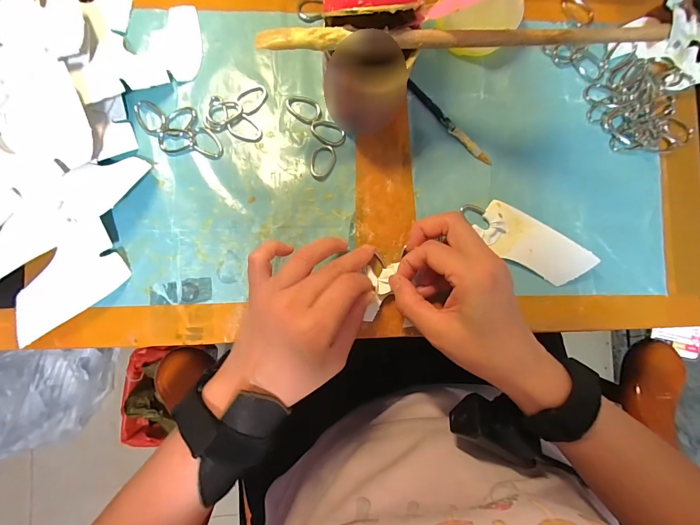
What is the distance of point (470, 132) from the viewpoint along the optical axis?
295 millimetres

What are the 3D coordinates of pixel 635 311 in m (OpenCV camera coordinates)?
(0.247, 0.042, 0.295)

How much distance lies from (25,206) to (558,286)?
41.9 centimetres

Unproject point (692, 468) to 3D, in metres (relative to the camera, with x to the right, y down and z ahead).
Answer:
(0.240, 0.144, 0.238)

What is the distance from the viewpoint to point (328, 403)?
436mm

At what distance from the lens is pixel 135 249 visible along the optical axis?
10.76 inches

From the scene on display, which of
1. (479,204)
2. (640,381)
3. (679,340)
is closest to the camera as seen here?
(479,204)

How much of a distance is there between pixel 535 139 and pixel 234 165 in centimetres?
26.1

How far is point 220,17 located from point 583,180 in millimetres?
342

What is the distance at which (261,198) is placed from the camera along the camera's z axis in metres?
0.28

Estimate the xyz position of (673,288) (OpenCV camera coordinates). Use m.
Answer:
(0.290, 0.023, 0.305)

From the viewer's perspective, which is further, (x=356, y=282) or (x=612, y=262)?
(x=612, y=262)

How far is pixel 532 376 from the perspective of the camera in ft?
0.74

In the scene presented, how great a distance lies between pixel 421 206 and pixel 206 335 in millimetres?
207

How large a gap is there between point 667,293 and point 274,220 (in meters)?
0.35

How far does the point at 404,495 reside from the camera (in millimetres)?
239

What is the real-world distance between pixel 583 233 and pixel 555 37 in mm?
162

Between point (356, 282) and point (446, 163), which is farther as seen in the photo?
point (446, 163)

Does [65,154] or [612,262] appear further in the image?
[612,262]

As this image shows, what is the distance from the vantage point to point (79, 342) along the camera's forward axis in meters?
0.27

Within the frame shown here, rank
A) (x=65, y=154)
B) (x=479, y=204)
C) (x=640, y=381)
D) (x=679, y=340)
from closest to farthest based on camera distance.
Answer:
(x=65, y=154), (x=479, y=204), (x=640, y=381), (x=679, y=340)

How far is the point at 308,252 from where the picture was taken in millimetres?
238

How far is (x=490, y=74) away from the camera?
0.981 ft
